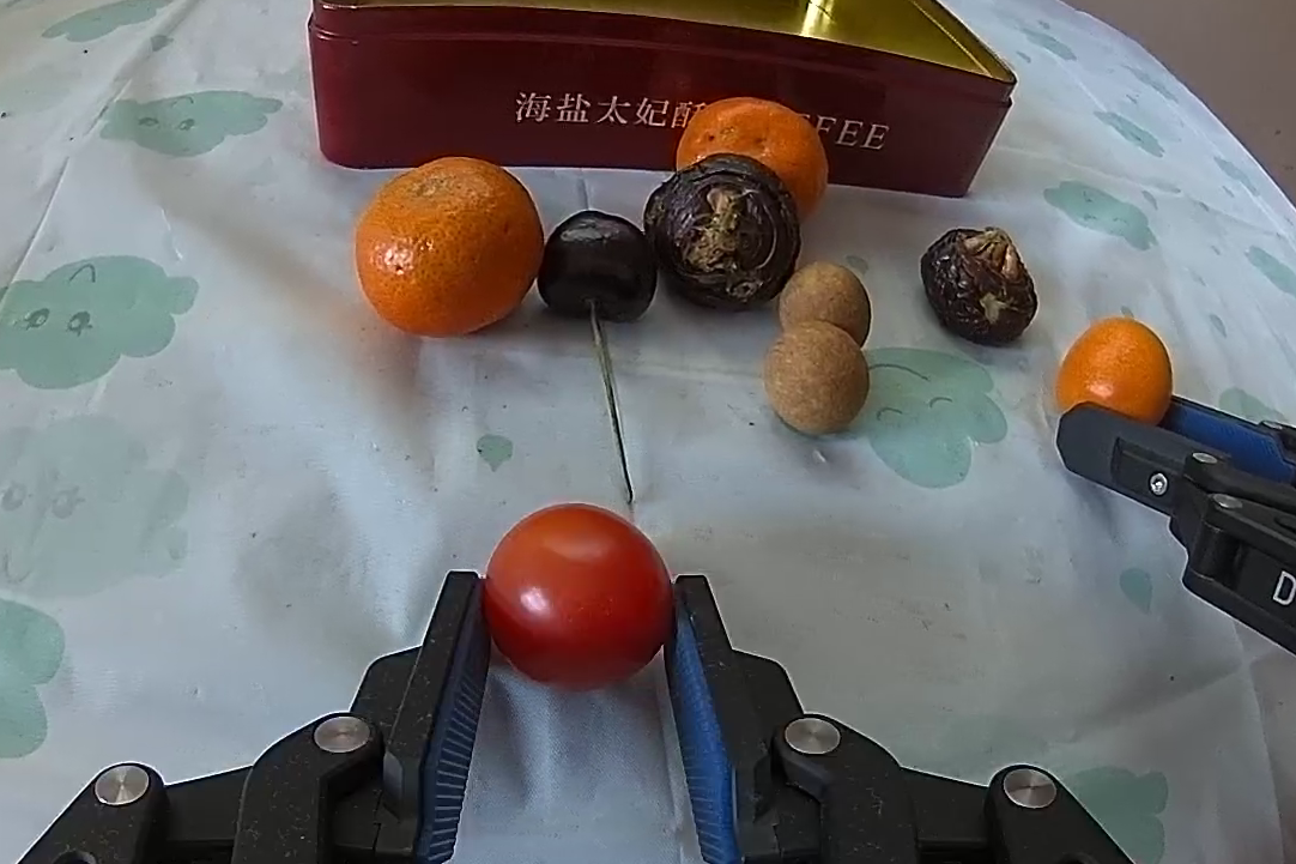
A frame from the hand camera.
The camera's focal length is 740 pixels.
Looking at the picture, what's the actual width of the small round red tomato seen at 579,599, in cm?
3 centimeters
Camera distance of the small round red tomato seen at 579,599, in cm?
10 centimeters
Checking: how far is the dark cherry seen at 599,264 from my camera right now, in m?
0.16 meters
